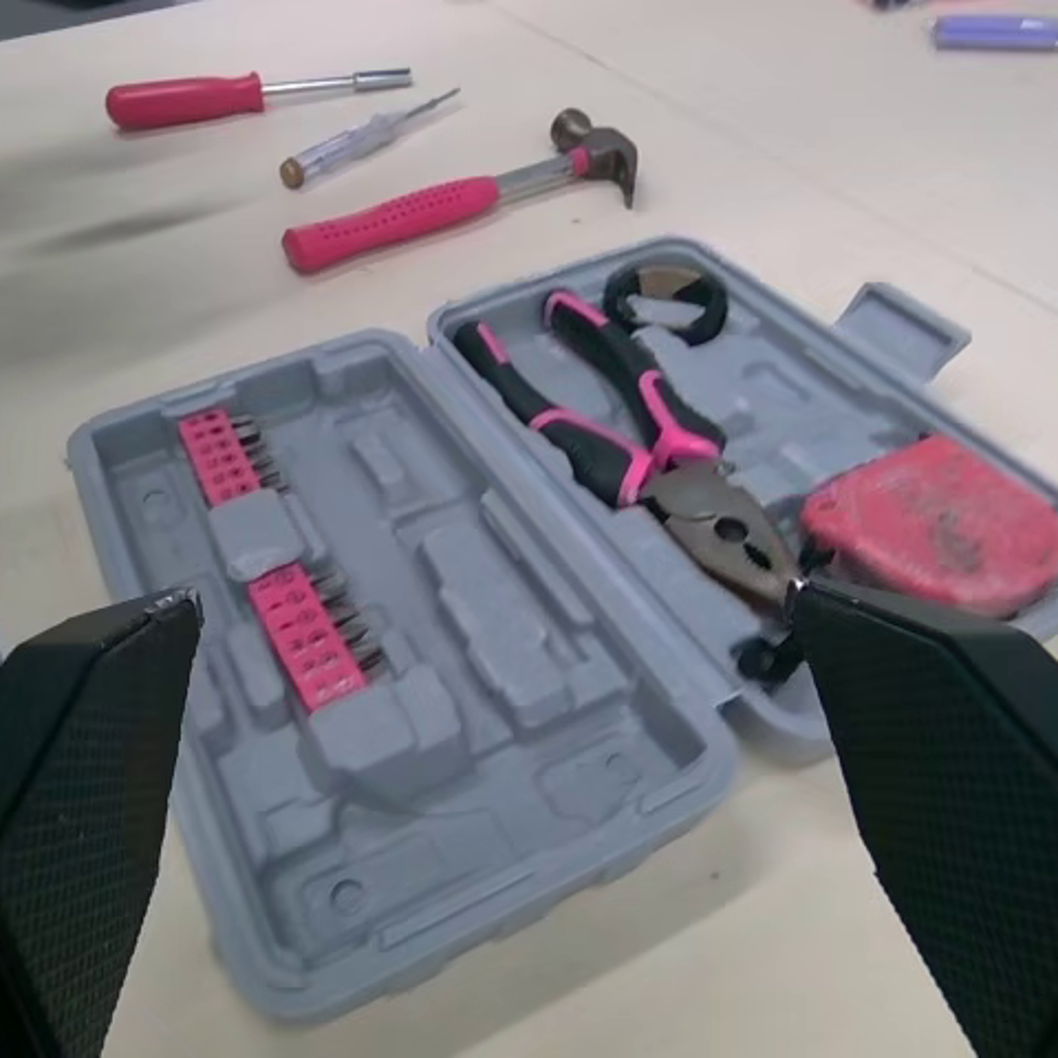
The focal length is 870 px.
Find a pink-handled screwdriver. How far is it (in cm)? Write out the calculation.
Location: (155, 104)
Opposite edges: (106, 109), (411, 79)
Apparent size = √((411 − 106)² + (109 − 79)²) = 306 px
Actual size ≈ 17.9 cm
Depth = focal length × actual size / apparent size = 870 × 17.9 / 306 = 50.9 cm
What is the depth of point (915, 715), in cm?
7.7
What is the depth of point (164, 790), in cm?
8.7
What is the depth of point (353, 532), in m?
0.261
